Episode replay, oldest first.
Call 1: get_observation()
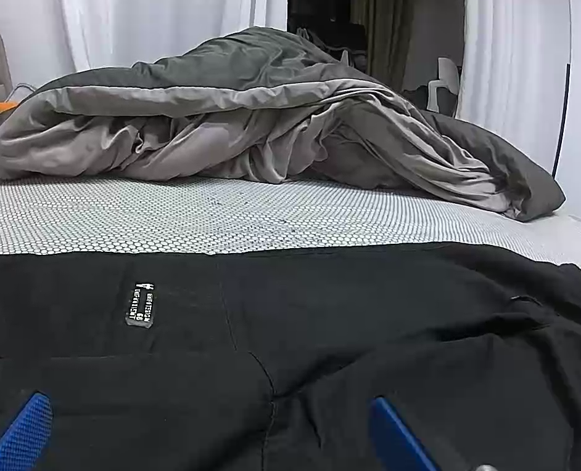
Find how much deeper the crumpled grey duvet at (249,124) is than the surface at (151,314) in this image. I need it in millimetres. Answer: 439 mm.
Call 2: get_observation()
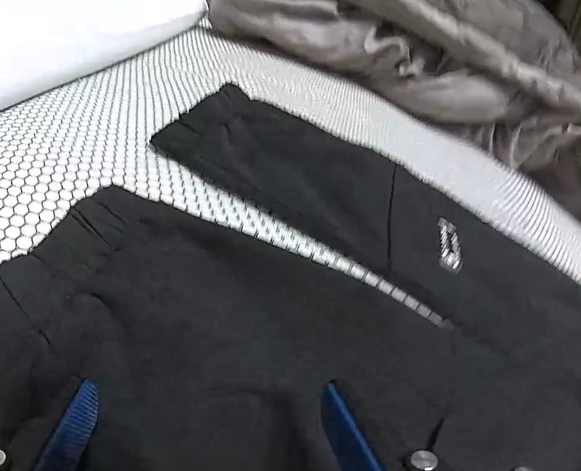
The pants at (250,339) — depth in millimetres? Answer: 157 mm.
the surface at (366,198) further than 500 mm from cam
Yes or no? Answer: No.
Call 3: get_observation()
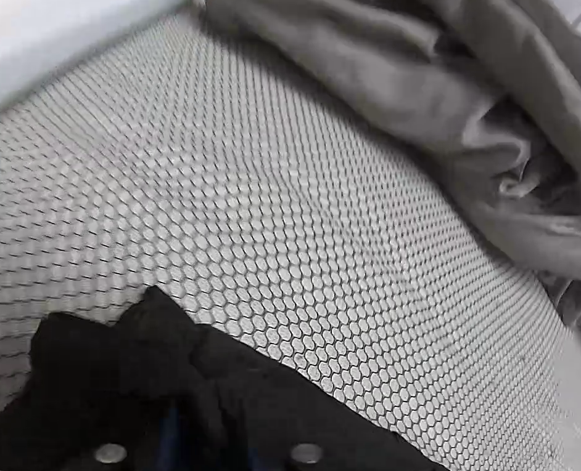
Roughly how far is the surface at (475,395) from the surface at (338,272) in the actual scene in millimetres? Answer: 159 mm.
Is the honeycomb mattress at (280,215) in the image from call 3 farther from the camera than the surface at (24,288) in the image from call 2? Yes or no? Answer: Yes.
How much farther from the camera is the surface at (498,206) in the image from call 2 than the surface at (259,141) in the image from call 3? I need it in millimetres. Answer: 186 mm.
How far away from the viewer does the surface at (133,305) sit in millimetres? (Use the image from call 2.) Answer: 150 mm.
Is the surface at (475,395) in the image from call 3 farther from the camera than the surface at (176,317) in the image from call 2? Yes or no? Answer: Yes.
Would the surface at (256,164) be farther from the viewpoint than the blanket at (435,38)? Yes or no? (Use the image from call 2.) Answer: No.
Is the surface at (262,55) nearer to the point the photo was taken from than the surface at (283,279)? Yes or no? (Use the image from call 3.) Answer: No.
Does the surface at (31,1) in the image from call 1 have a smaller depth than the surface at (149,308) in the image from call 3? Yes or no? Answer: No.
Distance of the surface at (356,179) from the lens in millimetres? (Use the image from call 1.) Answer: 908 mm.
